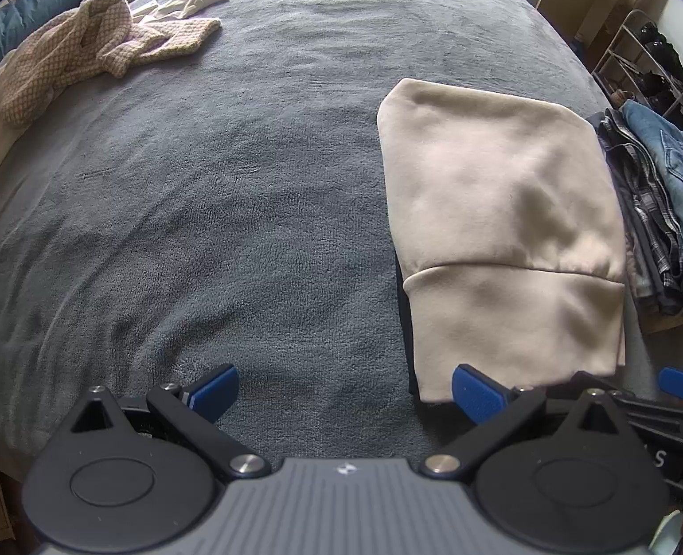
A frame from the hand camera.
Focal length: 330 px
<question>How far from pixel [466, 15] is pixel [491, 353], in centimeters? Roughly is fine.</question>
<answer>Just about 62 centimeters.</answer>
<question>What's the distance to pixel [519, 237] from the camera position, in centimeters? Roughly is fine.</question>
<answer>Its depth is about 21 centimeters.</answer>
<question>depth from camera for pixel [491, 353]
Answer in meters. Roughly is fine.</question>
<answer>That's 0.19 meters.</answer>
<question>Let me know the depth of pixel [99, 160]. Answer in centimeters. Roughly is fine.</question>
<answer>32 centimeters.</answer>
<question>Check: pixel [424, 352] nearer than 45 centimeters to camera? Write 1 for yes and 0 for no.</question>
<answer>1</answer>
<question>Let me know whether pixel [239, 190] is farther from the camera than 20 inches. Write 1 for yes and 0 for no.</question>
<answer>0</answer>
